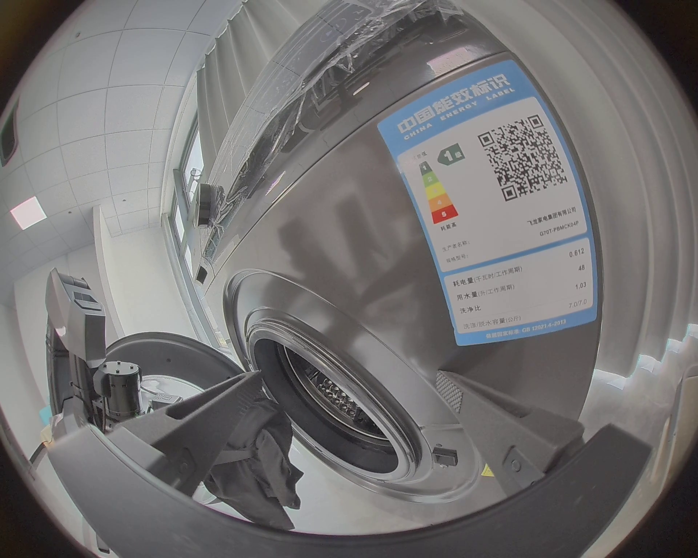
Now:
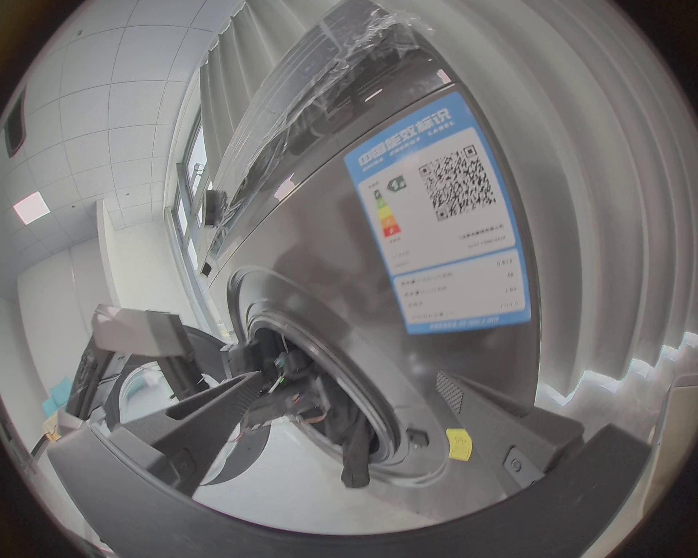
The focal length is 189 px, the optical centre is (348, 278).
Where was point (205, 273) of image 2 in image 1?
[200, 278]
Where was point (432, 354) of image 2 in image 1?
[483, 368]
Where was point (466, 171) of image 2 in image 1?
[533, 143]
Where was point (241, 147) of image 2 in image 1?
[240, 131]
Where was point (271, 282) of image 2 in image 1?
[274, 286]
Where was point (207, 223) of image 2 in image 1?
[201, 222]
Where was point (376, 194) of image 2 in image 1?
[423, 168]
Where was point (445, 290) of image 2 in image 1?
[510, 289]
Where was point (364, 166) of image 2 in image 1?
[406, 133]
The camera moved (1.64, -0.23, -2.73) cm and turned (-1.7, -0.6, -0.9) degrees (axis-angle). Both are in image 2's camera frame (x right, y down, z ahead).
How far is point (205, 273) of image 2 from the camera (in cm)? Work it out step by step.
Same point in image 1: (200, 278)
Lens distortion: too large to triangulate
Depth ≈ 37.4 cm
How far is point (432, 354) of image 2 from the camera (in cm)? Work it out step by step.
Same point in image 1: (483, 368)
Lens distortion: too large to triangulate
Depth ≈ 10.4 cm
